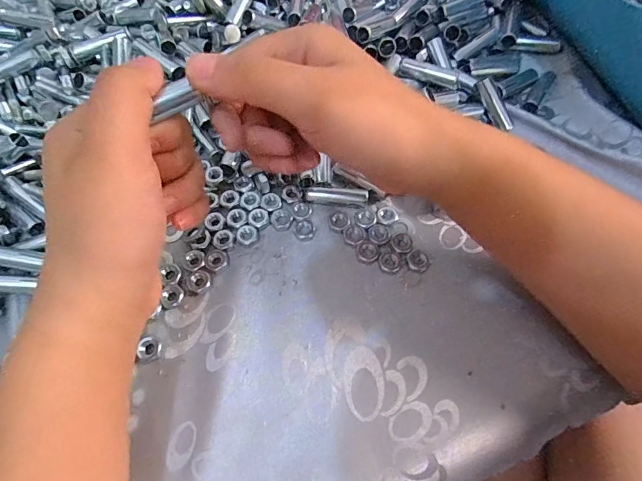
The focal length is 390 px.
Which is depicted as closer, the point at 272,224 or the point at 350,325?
the point at 350,325

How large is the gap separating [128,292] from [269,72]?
0.098m

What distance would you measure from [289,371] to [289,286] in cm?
4.8

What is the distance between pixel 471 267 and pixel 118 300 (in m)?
0.191

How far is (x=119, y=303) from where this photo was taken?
14.3 centimetres

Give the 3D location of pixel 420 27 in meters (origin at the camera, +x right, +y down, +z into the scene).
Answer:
(0.074, -0.160, 0.295)

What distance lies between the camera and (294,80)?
14.8 centimetres

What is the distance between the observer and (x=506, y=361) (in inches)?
8.60

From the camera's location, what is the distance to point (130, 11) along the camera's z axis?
30.5 centimetres

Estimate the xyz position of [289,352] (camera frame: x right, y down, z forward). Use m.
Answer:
(-0.018, 0.062, 0.219)

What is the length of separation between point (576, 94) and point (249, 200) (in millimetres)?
244

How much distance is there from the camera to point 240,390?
0.690 feet

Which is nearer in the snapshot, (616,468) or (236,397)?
(236,397)

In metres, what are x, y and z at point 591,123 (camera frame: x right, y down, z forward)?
(0.184, -0.080, 0.275)

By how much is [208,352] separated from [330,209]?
0.112 m

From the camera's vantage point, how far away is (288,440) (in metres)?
0.201

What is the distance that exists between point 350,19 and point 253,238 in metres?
0.177

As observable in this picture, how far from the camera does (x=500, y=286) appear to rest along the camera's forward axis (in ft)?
0.769

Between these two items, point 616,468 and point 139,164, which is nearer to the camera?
point 139,164

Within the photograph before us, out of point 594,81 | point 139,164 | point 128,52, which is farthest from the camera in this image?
point 594,81

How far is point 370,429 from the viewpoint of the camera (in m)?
0.203

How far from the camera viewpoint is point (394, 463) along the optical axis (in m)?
0.198

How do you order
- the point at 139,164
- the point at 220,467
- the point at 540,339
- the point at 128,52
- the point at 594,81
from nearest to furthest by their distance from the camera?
the point at 139,164 → the point at 220,467 → the point at 540,339 → the point at 128,52 → the point at 594,81
